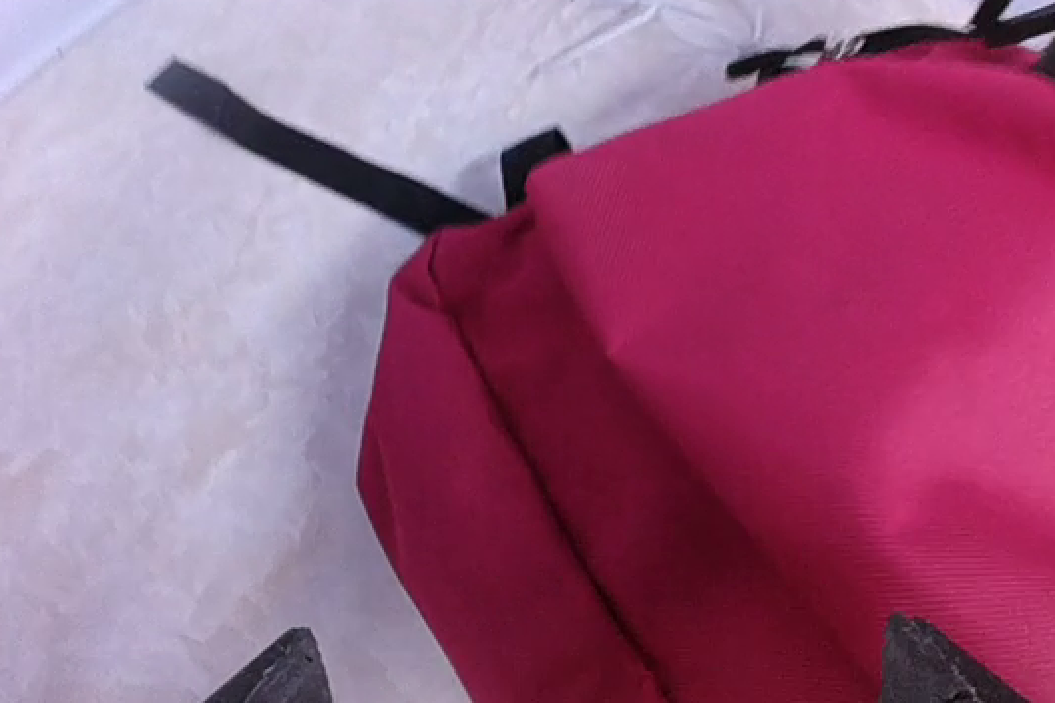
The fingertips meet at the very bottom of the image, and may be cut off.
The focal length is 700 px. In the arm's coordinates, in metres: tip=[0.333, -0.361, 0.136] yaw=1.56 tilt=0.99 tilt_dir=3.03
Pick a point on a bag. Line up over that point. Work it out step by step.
Bag: pixel (942, 245)
Going straight down, the gripper lands at: (542, 684)
Gap right in the picture ≈ 0.081 m
Gap up in the picture ≈ 0.085 m
Picture right, in the arm's axes = (cos(yaw), sin(yaw)) = (cos(1.56), sin(1.56)) = (0.011, 1.000)
Picture up, in the arm's axes = (-sin(yaw), cos(yaw)) = (-1.000, 0.011)
Move = gap right × picture right + gap up × picture up = 0.081 × (0.011, 1.000) + 0.085 × (-1.000, 0.011) = (-0.084, 0.082) m
Goal = tip + move = (0.333, -0.361) + (-0.084, 0.082) = (0.249, -0.279) m
Length of the move = √((-0.084)² + 0.082²) = 0.117 m
Lined up before the move (within 0.02 m)? 0.117 ≥ 0.02, so no
